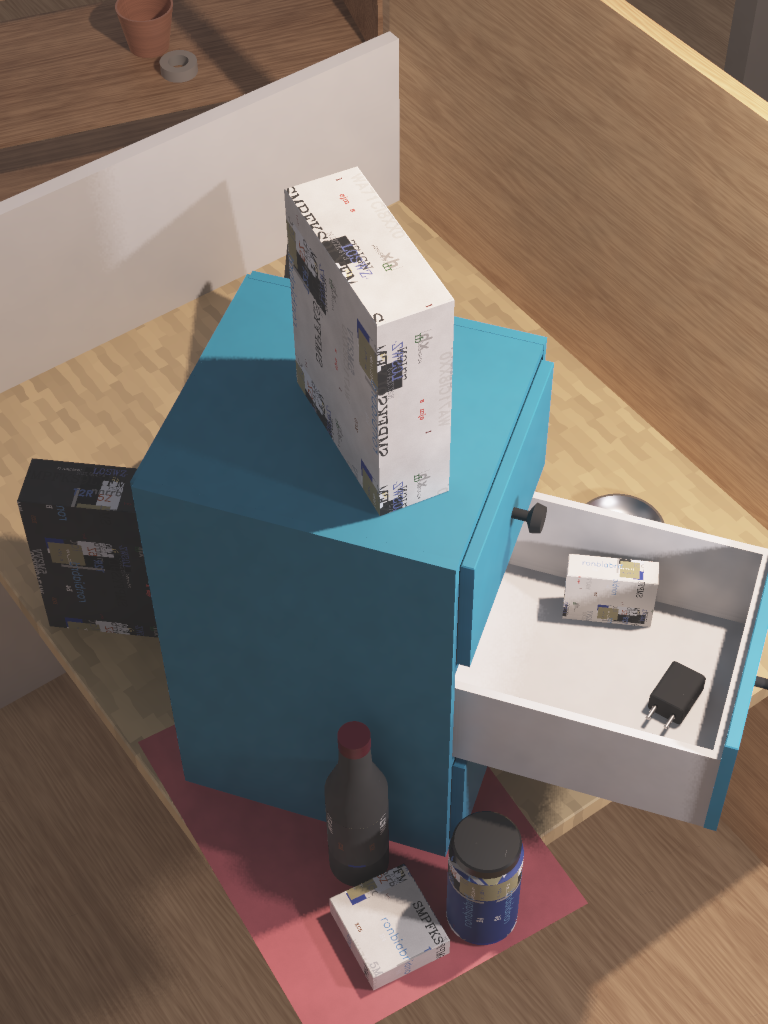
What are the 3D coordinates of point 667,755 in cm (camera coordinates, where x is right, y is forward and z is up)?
(24.7, 153.6, -21.2)

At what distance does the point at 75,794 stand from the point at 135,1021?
1.175 ft

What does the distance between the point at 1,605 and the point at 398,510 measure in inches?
45.16

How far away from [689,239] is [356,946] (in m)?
0.82

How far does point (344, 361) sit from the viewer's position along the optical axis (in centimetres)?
138.4

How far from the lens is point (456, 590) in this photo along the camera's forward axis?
1.43 meters

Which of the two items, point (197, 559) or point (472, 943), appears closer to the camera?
point (197, 559)

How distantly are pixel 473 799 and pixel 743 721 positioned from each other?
363 millimetres

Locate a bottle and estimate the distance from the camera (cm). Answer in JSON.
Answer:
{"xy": [356, 810], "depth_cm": 163.8}

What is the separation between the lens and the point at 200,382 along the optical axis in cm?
154.3

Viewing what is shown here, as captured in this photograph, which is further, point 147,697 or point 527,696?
point 147,697

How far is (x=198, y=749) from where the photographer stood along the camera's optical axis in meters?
1.77

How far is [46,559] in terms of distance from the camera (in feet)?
6.10

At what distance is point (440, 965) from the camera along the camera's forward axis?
1.69 meters

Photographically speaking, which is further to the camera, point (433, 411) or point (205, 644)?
point (205, 644)

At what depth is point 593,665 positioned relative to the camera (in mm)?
1714

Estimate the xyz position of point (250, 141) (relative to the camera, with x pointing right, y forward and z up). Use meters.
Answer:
(-0.164, 2.166, 0.455)

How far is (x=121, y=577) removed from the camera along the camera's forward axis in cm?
186.6

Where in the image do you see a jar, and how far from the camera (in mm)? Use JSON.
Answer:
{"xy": [484, 877], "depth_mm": 1602}
